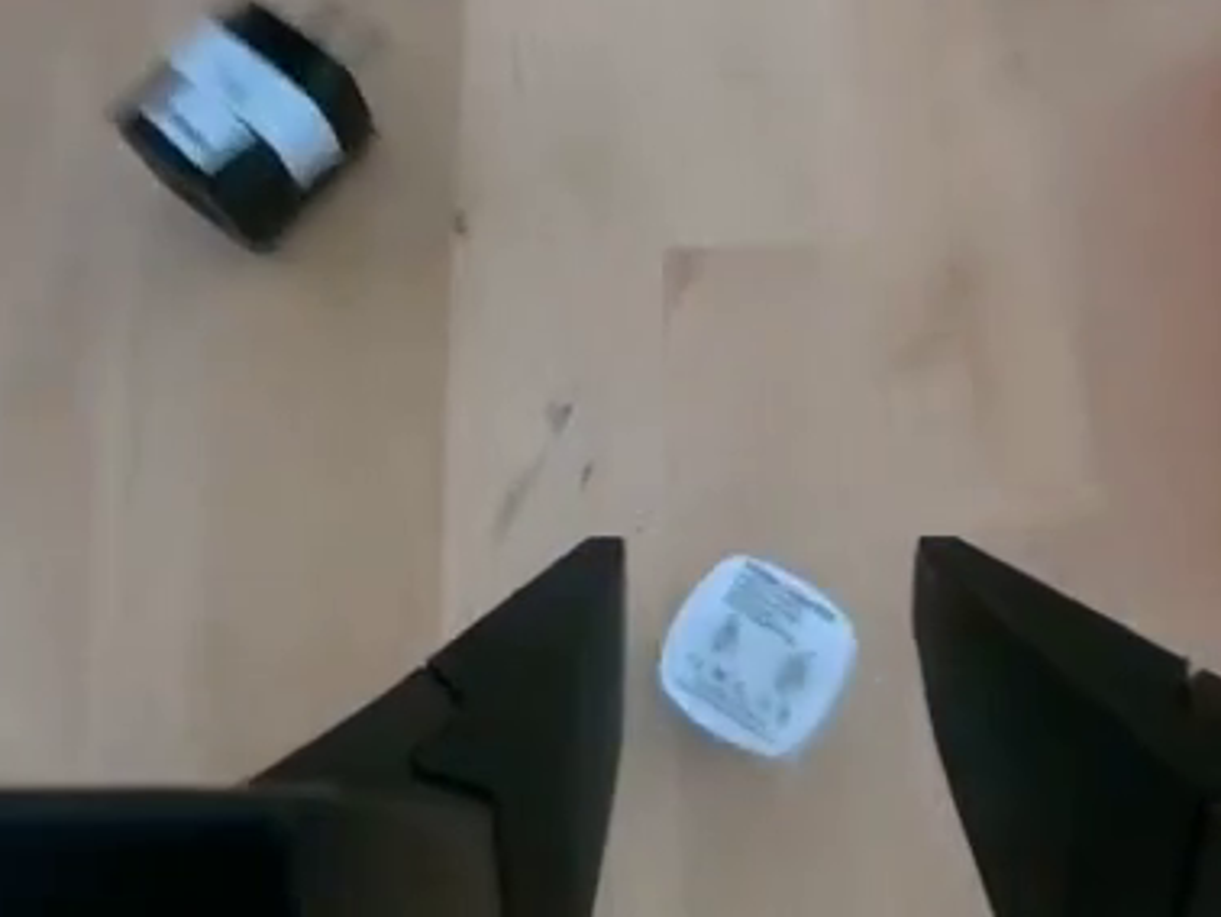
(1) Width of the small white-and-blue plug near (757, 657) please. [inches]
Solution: 1.2
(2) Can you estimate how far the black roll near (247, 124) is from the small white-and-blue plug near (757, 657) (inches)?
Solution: 5.4
